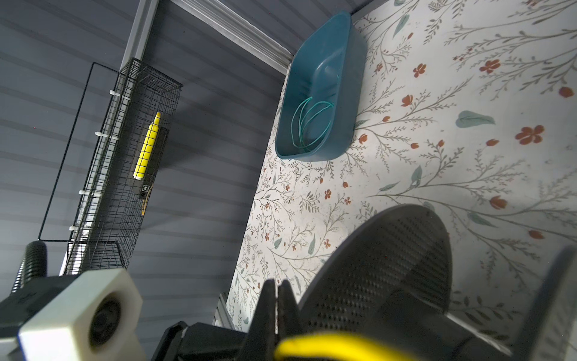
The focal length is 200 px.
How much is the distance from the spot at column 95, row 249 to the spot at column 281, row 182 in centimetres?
~45 centimetres.
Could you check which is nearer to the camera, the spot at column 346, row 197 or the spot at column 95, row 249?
The spot at column 346, row 197.
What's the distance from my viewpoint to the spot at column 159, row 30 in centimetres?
~49 centimetres.
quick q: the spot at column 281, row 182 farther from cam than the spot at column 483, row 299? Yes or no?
Yes.
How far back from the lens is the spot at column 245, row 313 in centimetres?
~50 centimetres.
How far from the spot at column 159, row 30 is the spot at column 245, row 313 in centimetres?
~68 centimetres.
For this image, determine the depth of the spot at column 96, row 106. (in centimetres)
~45 centimetres.
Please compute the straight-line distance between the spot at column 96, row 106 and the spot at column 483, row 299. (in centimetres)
~69 centimetres.
